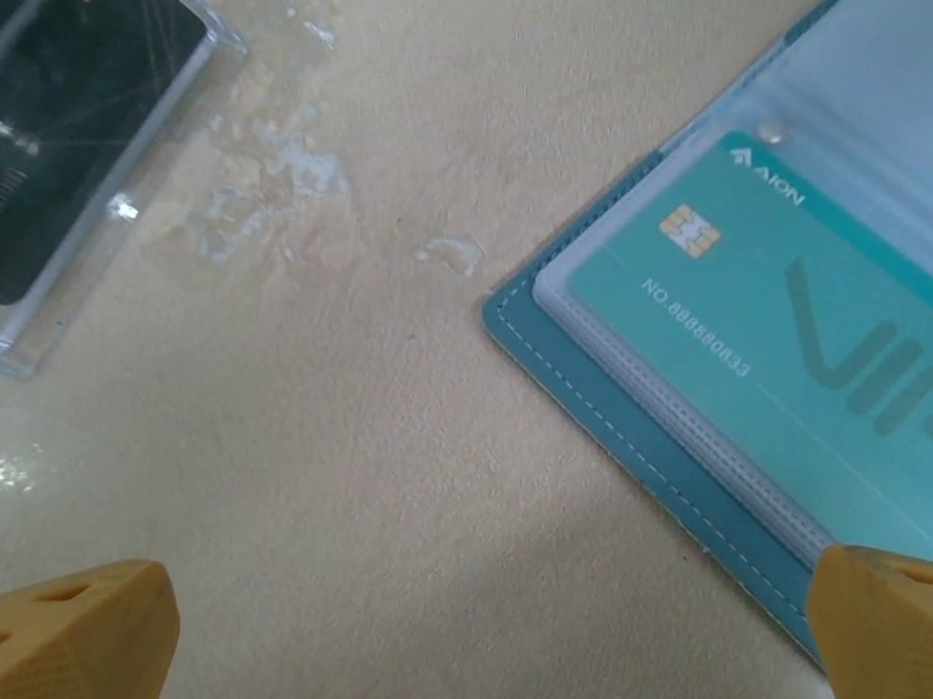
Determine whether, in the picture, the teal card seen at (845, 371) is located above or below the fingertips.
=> The teal card seen at (845, 371) appears above the fingertips in the picture.
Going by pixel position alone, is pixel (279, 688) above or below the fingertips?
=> Pixel (279, 688) appears below the fingertips in the frame.
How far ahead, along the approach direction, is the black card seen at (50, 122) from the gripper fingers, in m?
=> 0.084 meters in the pointing direction.
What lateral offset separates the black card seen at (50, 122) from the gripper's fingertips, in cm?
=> Looks like 10.0 centimeters left.
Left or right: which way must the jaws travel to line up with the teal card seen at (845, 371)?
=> Right, judging by the image.
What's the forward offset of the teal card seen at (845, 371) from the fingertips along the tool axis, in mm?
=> Roughly 41 millimeters.
